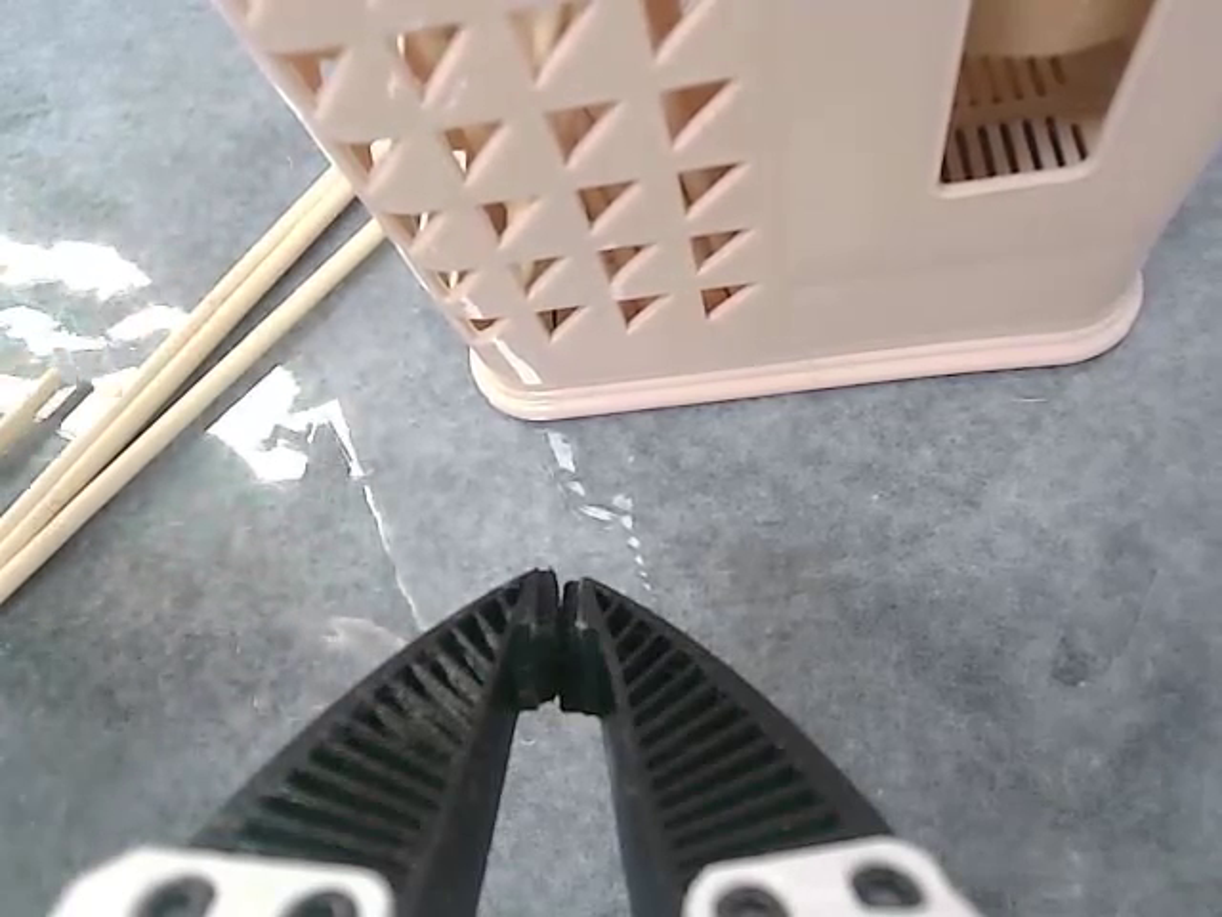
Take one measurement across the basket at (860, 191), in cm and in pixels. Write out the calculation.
Real span ≈ 13.0 cm
Edge pixels: (371, 210), (1175, 210)
Span in the image = 1175 - 371 = 804 px
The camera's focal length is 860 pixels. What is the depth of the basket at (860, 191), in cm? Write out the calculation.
Distance = focal length × real span / span in the image = 860 × 13.0 / 804 = 13.9 cm
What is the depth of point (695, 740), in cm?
9.4
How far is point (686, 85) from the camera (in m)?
0.113
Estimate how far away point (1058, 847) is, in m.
0.145
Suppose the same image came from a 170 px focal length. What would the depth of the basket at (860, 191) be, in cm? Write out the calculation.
Distance = focal length × real span / span in the image = 170 × 13.0 / 804 = 2.7 cm
